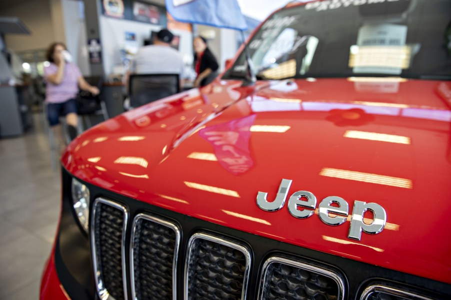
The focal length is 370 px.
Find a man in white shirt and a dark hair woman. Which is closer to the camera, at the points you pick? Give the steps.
Man in white shirt: pixel (155, 66), depth ≈ 348.2 cm
Dark hair woman: pixel (63, 90), depth ≈ 399.6 cm
Comparison: 348.2 < 399.6
Answer: man in white shirt
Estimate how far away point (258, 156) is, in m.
1.112
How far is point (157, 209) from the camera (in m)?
1.148
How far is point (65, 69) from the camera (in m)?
4.052
